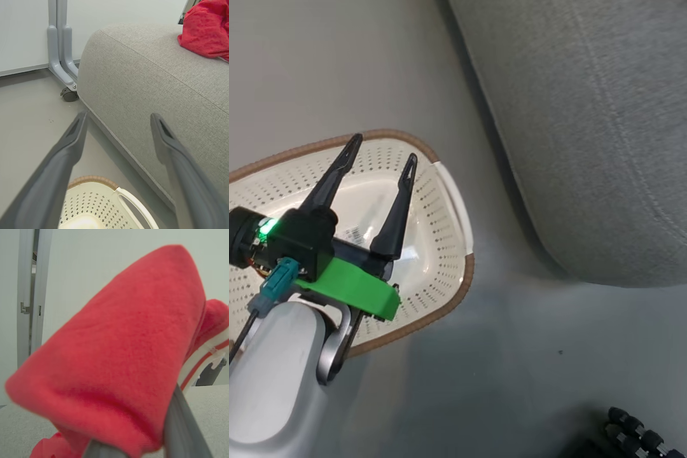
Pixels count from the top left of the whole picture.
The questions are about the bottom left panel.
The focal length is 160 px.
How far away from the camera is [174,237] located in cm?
61.7

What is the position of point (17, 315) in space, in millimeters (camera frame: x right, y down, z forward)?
(-325, -93, 581)

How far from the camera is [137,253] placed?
60.4 cm

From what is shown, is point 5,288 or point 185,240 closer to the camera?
point 5,288

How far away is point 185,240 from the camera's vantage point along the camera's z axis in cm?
63.4

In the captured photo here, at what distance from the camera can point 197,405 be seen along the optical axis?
0.427m

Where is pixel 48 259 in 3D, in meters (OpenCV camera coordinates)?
(-0.212, -0.274, 0.539)

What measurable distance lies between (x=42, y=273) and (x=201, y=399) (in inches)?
26.27

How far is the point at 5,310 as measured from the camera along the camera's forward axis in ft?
1.850

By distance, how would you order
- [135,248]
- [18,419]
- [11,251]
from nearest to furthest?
[18,419] → [11,251] → [135,248]

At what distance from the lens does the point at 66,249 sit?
0.539 m

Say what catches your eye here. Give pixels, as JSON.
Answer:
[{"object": "striped garment", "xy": [116, 356]}]

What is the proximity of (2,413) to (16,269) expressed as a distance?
0.419 metres

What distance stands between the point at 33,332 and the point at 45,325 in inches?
1.99

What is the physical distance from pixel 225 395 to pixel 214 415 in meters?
0.166

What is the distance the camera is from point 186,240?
2.087 ft

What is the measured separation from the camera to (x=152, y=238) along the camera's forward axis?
1.953 ft
